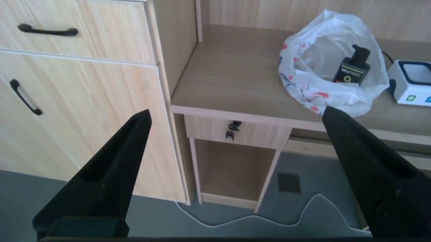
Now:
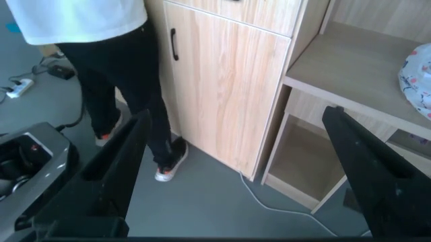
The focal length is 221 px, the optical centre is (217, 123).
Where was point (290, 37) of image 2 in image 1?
[156, 64]
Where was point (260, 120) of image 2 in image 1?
[167, 152]
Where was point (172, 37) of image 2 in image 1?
[17, 90]
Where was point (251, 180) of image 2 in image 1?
[188, 204]
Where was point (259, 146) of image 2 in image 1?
[179, 174]
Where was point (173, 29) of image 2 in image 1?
[14, 81]
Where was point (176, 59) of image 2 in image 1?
[39, 113]
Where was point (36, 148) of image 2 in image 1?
out of view
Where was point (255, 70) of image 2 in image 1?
[136, 105]
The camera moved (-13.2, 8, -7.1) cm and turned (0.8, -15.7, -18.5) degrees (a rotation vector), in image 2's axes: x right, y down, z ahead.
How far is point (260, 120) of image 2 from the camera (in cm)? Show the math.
Match in image 1: (167, 152)
Lens distortion: small
With the camera's turn undone = (167, 152) rotated by (-0.8, 15.7, 18.5) degrees = (220, 147)
Shift in x = 220 − 260 = -40 px
Pixels from centre = 220 − 217 = 3 px
Depth = (focal length × move right − pixels from centre × move ahead) / shift = (221 × (-13.2) − 3 × (-7.1)) / (-40) = (-2917.2 − (-21.3)) / (-40) = -2895.9 / (-40) = 72.4 cm
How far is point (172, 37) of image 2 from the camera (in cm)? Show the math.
Match in image 1: (17, 90)
Lens distortion: small
With the camera's turn undone = (17, 90) rotated by (-0.8, 15.7, 18.5) degrees = (122, 56)
Shift in x = 122 − 172 = -50 px
Pixels from centre = 122 − 217 = -95 px
Depth = (focal length × move right − pixels from centre × move ahead) / shift = (221 × (-13.2) − (-95) × (-7.1)) / (-50) = (-2917.2 − 674.5) / (-50) = -3591.7 / (-50) = 71.8 cm
